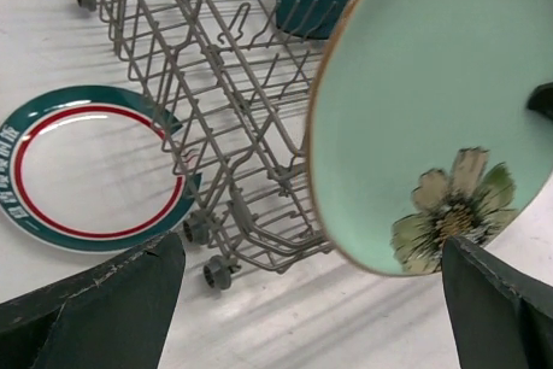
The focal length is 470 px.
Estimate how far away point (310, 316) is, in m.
0.52
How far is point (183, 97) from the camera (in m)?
0.57
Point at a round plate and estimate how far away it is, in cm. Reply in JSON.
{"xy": [80, 171], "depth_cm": 48.3}
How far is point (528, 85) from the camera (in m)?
0.28
